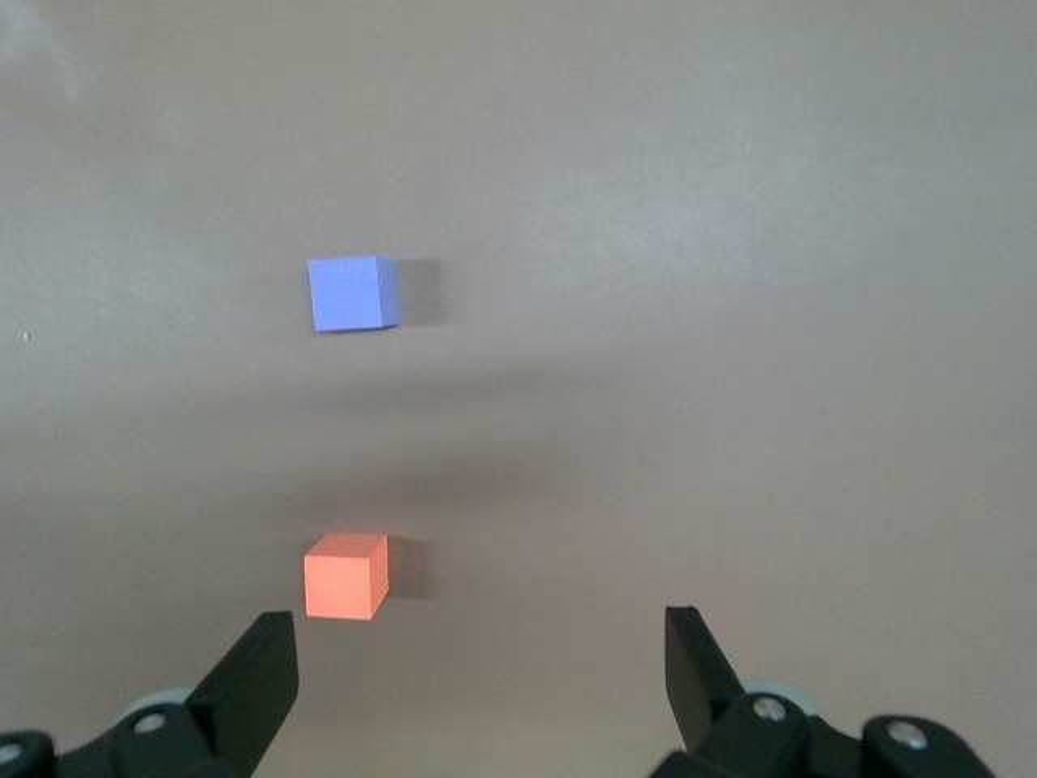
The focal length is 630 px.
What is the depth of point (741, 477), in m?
0.593
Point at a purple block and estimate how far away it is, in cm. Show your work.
Location: (352, 294)
Endpoints: (352, 256), (356, 330)
Span in the image = sqrt((356 - 352)**2 + (330 - 256)**2) = 74 px
Real span ~ 6.2 cm
Depth = focal length * real span / span in the image = 630 * 6.2 / 74 = 52.8 cm
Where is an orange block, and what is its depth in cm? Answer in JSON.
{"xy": [344, 576], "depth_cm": 57.3}
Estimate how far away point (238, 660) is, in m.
0.121
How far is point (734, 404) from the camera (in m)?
0.582
